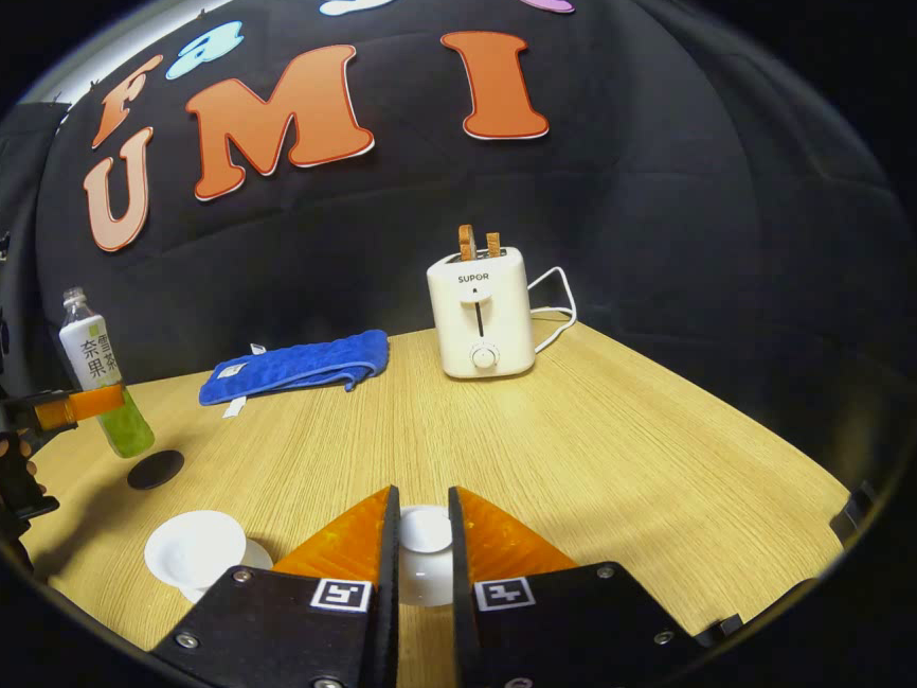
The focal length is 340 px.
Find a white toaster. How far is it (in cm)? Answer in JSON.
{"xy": [480, 287], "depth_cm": 38.3}
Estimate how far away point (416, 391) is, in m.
0.437
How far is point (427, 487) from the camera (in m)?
0.250
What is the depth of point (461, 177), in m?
0.534
